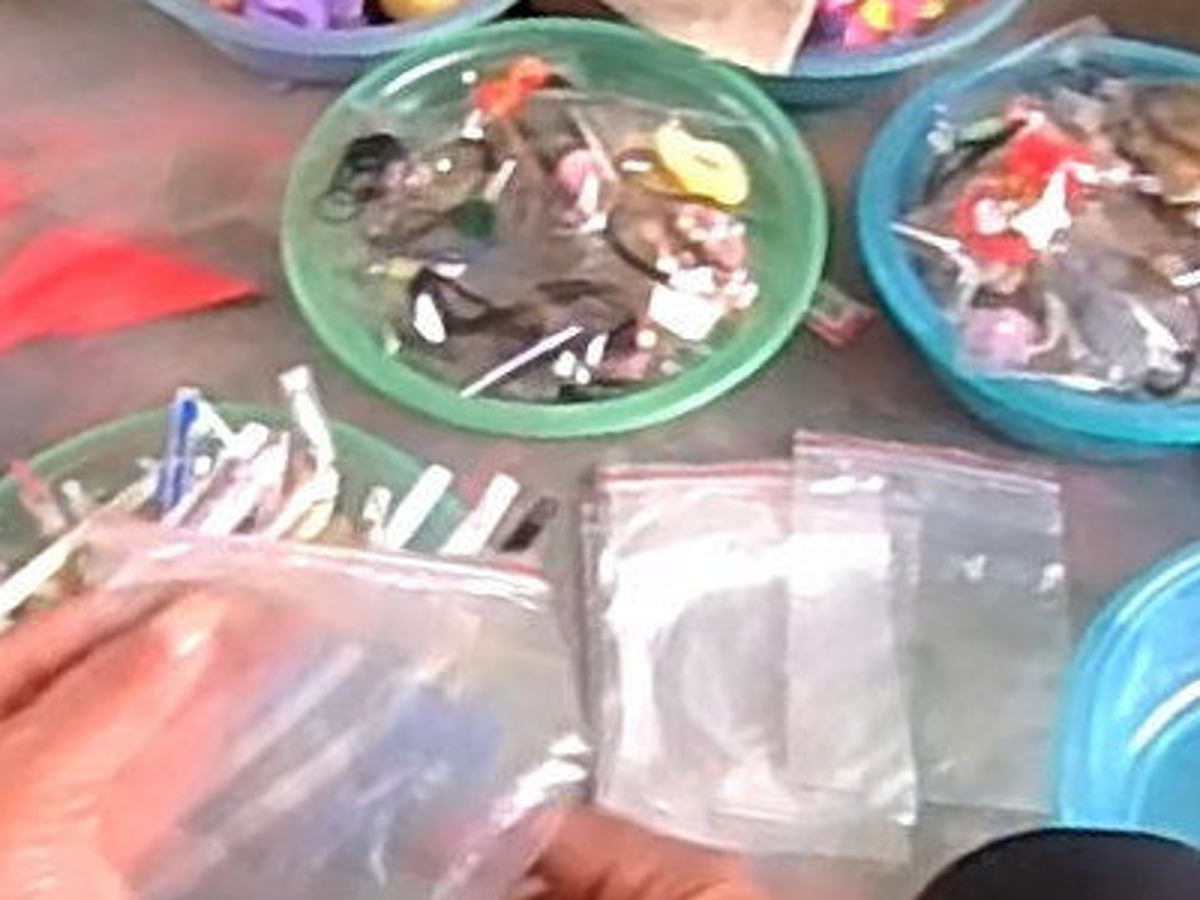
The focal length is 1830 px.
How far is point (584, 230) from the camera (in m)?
0.803
